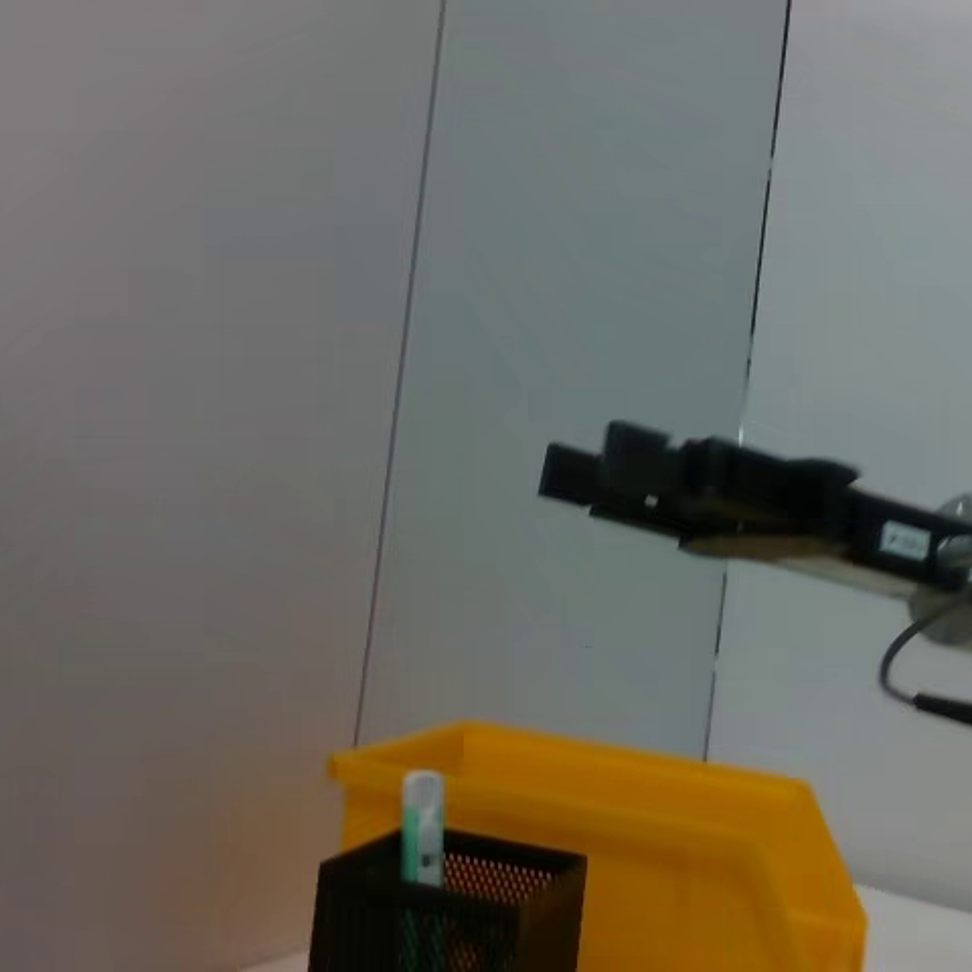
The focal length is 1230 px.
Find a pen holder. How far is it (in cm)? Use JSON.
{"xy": [505, 910], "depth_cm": 38.6}
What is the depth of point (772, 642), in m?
0.970
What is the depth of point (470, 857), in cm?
46.7
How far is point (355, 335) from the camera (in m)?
0.634
